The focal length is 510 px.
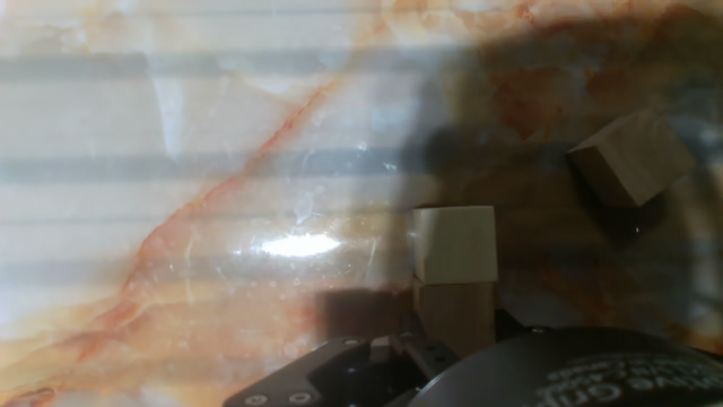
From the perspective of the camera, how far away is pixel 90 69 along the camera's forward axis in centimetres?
22.6

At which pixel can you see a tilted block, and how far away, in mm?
[632,158], 202 mm

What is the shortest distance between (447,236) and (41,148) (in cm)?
18.1

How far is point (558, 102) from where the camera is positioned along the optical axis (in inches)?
9.12

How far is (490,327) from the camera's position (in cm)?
18.6

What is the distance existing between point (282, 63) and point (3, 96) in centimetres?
12.3

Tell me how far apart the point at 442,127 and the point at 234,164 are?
0.310ft

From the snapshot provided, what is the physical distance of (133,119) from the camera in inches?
8.91

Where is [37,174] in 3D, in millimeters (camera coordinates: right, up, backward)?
(-145, 14, -225)

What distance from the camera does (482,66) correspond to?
23.1cm

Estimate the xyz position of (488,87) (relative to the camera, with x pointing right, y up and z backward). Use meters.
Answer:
(0.054, 0.053, -0.231)

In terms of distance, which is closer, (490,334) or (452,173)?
(490,334)

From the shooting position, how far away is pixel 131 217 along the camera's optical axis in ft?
0.742

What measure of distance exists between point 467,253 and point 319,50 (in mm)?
111

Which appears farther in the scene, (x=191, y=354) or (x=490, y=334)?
(x=191, y=354)

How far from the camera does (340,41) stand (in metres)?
0.229

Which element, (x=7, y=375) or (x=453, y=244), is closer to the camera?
(x=453, y=244)

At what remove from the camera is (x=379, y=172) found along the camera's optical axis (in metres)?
0.229
